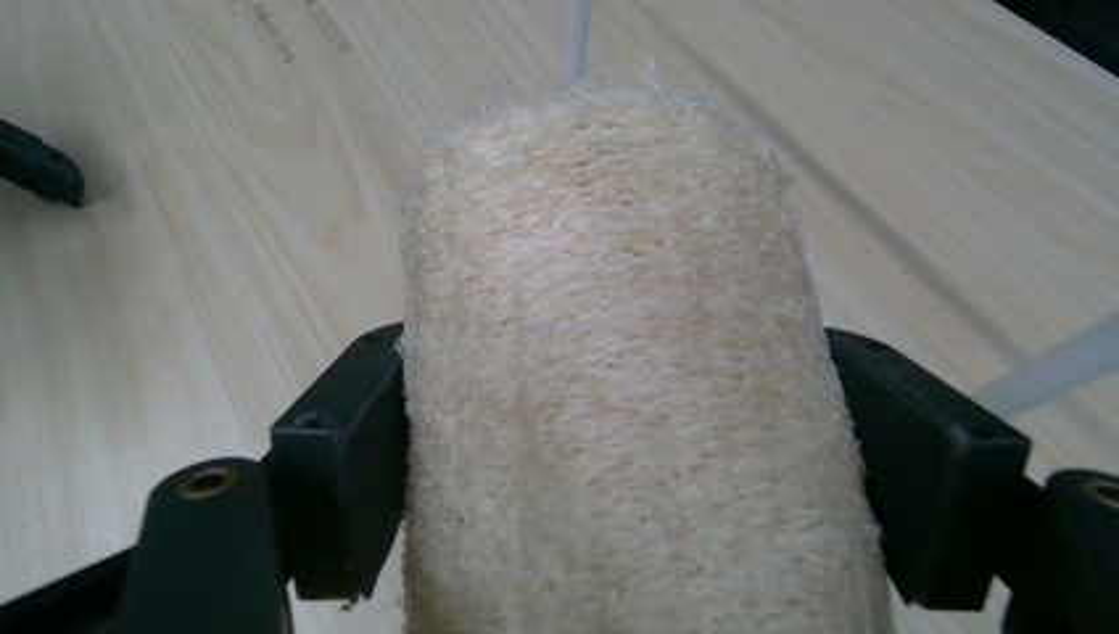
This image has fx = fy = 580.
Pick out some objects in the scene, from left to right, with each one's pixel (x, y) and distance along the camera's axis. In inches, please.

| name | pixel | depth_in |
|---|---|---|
| black plastic part | [207, 556] | 2.4 |
| black plastic part | [336, 463] | 3.0 |
| black plastic part | [943, 471] | 3.0 |

